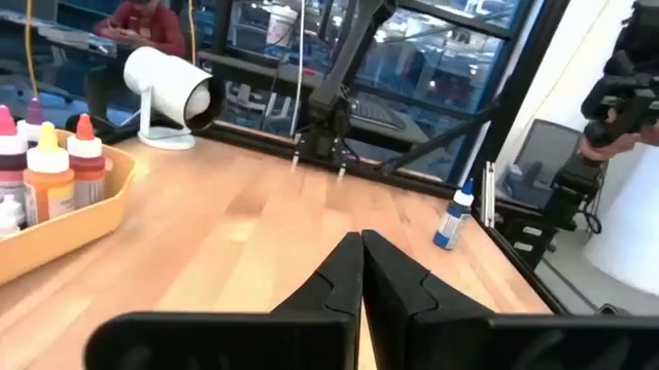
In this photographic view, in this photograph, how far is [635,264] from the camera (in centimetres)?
164.3

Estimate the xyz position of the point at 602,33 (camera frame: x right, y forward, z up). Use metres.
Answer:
(2.221, 2.704, 1.277)

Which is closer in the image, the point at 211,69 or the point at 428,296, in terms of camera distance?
the point at 428,296

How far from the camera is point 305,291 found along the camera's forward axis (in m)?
0.07

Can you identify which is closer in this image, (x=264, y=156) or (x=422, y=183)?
(x=264, y=156)

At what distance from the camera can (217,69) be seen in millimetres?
1103

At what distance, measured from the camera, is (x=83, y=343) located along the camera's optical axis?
9.57 inches

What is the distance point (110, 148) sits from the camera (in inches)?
14.79

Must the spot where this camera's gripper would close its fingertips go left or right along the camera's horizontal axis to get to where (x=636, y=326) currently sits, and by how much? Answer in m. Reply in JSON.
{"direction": "right", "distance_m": 0.022}

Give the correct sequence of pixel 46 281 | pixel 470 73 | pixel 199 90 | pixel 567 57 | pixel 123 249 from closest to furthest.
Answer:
pixel 46 281, pixel 123 249, pixel 199 90, pixel 567 57, pixel 470 73

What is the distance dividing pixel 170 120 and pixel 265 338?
754mm

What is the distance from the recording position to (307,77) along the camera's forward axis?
116.2 centimetres

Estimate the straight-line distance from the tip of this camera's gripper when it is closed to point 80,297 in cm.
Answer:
28.9

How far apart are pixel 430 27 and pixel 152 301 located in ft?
12.23

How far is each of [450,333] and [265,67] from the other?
1.20 m

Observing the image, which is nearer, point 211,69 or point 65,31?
point 211,69

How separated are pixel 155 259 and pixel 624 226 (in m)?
2.11

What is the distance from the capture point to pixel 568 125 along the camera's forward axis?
9.821 feet

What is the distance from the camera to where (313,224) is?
0.51 meters

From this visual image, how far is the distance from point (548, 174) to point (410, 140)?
2.63 m

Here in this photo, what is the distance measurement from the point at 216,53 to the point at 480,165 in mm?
921

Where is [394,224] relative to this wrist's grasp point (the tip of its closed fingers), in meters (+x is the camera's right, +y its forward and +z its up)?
(0.101, 0.480, -0.044)

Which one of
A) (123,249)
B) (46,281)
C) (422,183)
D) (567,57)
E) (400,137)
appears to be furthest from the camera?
(567,57)

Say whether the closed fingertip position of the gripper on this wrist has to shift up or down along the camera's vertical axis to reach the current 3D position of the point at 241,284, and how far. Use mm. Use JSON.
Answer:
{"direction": "down", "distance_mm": 81}

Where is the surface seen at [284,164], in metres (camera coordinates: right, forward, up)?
(-0.102, 0.720, 0.051)

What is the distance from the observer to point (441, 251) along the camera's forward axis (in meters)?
0.54

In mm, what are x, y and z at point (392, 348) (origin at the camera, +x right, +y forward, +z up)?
(13, 71, -34)
